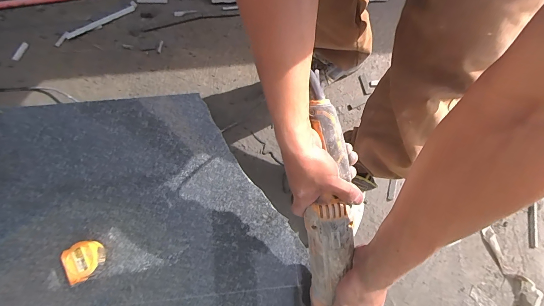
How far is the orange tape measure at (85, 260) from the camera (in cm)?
46.9
